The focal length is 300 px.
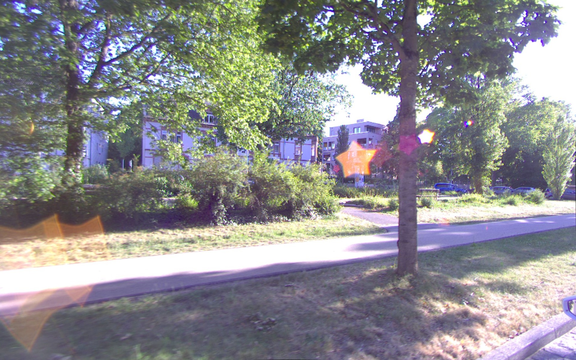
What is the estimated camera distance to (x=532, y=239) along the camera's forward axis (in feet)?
24.8

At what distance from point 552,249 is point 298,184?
21.9 feet

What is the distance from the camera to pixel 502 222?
10166 millimetres

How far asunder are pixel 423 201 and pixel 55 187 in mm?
14131

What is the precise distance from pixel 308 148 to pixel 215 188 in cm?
4952

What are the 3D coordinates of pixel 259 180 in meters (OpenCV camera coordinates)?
(-0.94, -0.06, 9.13)

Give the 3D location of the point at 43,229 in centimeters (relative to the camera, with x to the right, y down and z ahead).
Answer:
(-488, 89, 583)

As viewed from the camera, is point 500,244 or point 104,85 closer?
point 104,85

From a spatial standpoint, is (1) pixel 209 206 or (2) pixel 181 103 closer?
(1) pixel 209 206

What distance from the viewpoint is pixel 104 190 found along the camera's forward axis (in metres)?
6.67

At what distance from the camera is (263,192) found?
9.43 meters

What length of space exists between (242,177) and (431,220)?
6380mm

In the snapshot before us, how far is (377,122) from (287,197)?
73061 millimetres

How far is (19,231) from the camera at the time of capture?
561cm

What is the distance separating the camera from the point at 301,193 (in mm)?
9837

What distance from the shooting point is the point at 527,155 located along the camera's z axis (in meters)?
46.3

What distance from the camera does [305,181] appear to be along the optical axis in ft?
32.0

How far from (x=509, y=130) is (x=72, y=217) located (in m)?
53.2

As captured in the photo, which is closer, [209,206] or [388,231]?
[388,231]

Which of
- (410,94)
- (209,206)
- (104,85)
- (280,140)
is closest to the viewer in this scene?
(410,94)

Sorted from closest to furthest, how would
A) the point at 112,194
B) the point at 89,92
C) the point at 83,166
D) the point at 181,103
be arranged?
1. the point at 89,92
2. the point at 112,194
3. the point at 83,166
4. the point at 181,103

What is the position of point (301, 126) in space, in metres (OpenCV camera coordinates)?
(1.35, -6.32, 34.65)

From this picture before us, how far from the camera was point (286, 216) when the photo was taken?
927 centimetres
